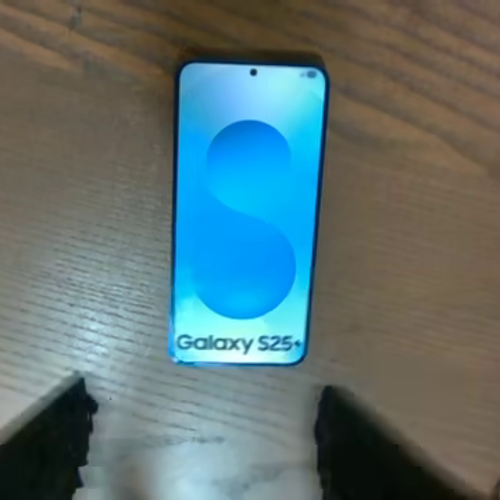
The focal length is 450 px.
How far must the jaws travel forward to reach the level of the phone at x=249, y=209, in metres? 0.146m
Does the end effector need a leftward or rightward shift to align with the phone at x=249, y=209? right
